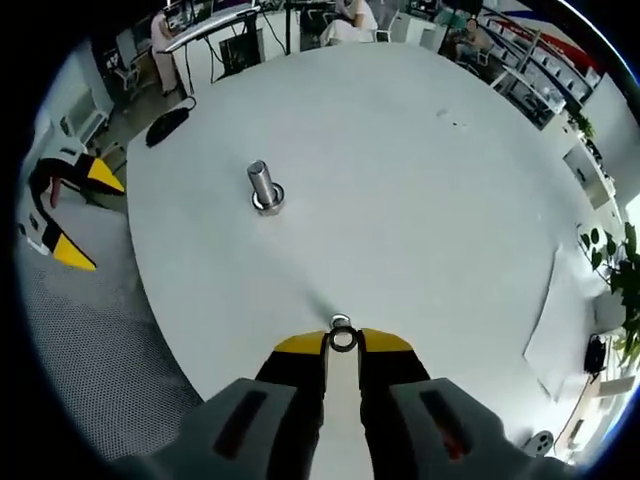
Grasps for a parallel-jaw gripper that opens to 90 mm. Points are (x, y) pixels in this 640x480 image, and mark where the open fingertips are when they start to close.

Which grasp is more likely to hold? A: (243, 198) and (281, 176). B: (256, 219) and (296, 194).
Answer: A

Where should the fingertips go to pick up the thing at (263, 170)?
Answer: [[244, 194], [282, 179]]

